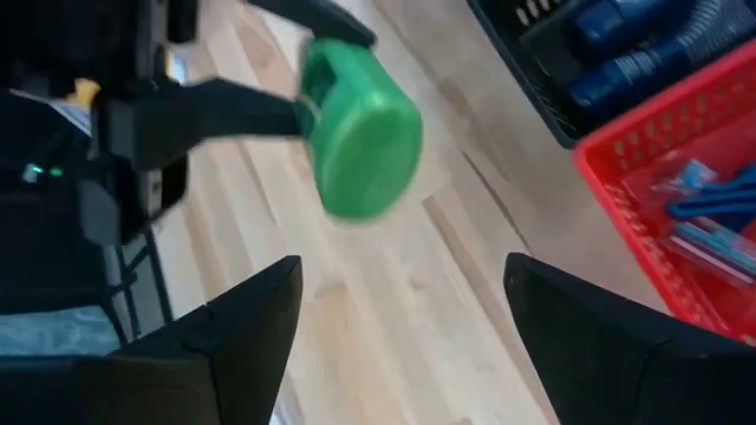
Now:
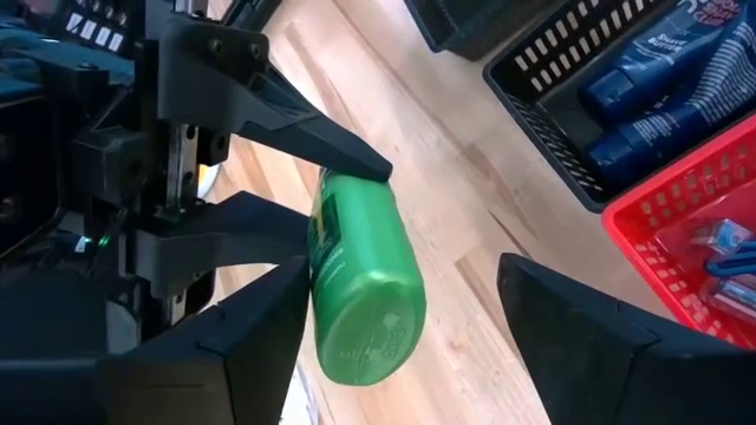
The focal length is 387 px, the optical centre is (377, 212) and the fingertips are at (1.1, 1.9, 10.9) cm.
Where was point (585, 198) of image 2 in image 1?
[560, 134]
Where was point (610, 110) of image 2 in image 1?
[595, 45]
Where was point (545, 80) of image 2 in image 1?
[530, 12]
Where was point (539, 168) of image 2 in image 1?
[515, 109]
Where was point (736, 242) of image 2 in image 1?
[701, 183]
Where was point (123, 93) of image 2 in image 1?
out of view
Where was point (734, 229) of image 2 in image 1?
[700, 170]
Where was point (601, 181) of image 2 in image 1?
[577, 120]
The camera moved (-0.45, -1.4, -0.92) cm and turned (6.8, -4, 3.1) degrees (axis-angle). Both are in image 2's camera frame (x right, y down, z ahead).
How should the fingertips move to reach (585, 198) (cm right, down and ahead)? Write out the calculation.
Same point in image 1: (560, 134)
Lens distortion: small
Without the rotation = (560, 134) rotated by (-6.8, 4, -3.1) degrees = (587, 168)
Parallax in y = 168 - 198 = -30 px
Pixels from centre = 168 - 212 = -44 px
Depth = (focal length * move down - pixels from centre * move ahead) / parallax = (387 * (-1.4) - (-44) * (-0.92)) / (-30) = (-541.8 - 40.48) / (-30) = -582.28 / (-30) = 19.4 cm
Right of the camera = (x - centre x) * depth / focal length = (585 - 377) * 19.4 / 387 = 10.4 cm
Down from the camera = (y - centre y) * depth / focal length = (198 - 212) * 19.4 / 387 = -0.7 cm
Offset = (right, down, depth) - fingertips = (10.4, -0.7, 19.4) - (1.1, 1.9, 10.9) = (9.3, -2.6, 8.5) cm
Between the fingers? no
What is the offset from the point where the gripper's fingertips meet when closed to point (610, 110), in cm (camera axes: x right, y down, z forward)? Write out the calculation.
Same point in image 1: (595, 45)
Lens distortion: small
Without the rotation = (595, 45) rotated by (-6.8, 4, -3.1) degrees = (613, 79)
Parallax in y = 79 - 110 = -31 px
Pixels from centre = 79 - 212 = -133 px
Depth = (focal length * move down - pixels from centre * move ahead) / parallax = (387 * (-1.4) - (-133) * (-0.92)) / (-31) = (-541.8 - 122.36) / (-31) = -664.16 / (-31) = 21.4 cm
Right of the camera = (x - centre x) * depth / focal length = (610 - 377) * 21.4 / 387 = 12.9 cm
Down from the camera = (y - centre y) * depth / focal length = (110 - 212) * 21.4 / 387 = -5.6 cm
Offset = (right, down, depth) - fingertips = (12.9, -5.6, 21.4) - (1.1, 1.9, 10.9) = (11.8, -7.5, 10.5) cm
Between the fingers? no
